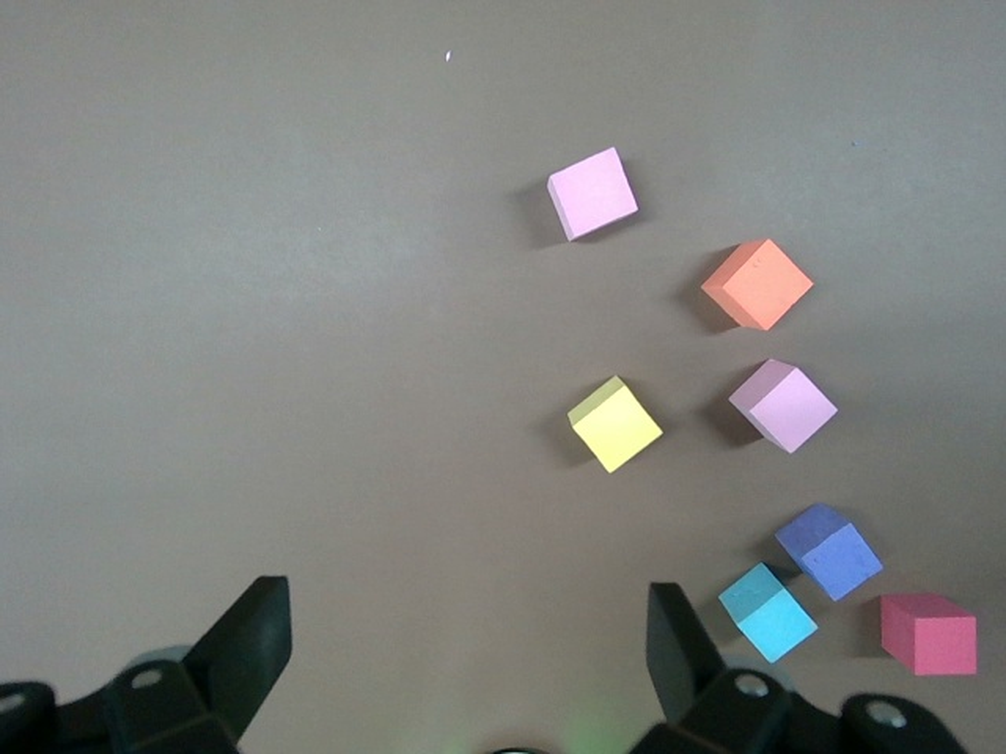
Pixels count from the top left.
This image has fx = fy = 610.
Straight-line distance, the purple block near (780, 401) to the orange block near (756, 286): 0.110 metres.
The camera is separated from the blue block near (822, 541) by 0.594 metres.
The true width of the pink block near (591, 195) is 0.068 metres.
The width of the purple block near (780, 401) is 0.083 metres.
